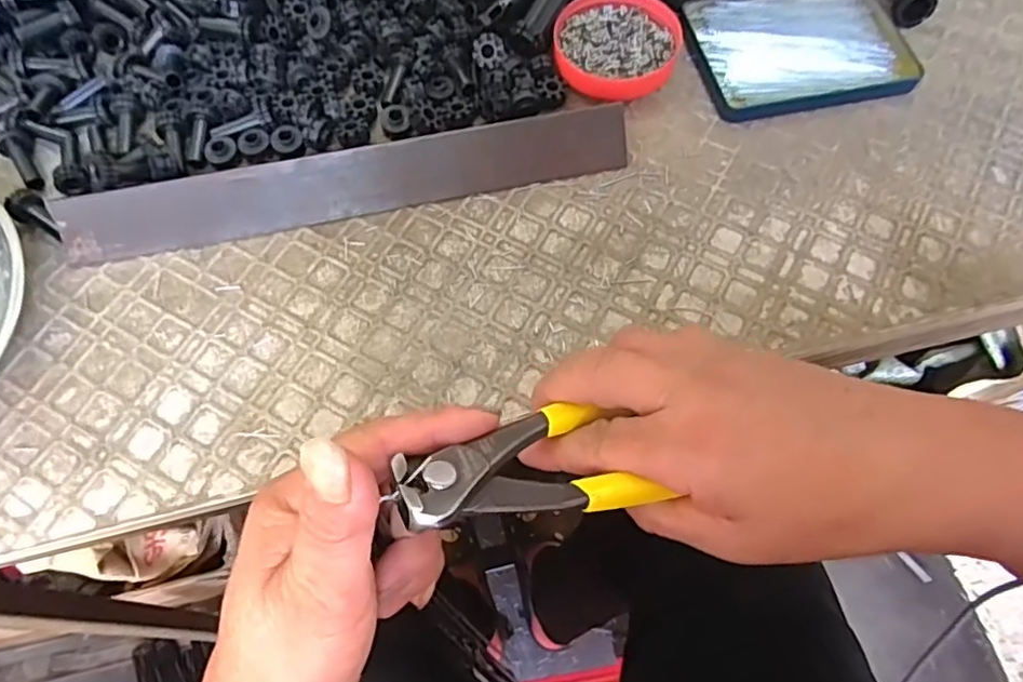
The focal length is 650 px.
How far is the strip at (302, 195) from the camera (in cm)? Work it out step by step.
Endpoints: (58, 232), (627, 139)
Physical span ≈ 32.6 cm
Span in pixels = sqrt((627 - 58)^2 + (232 - 139)^2) = 577 px
Distance from the camera = focal length * physical span / span in pixels = 650 * 32.6 / 577 = 36.7 cm
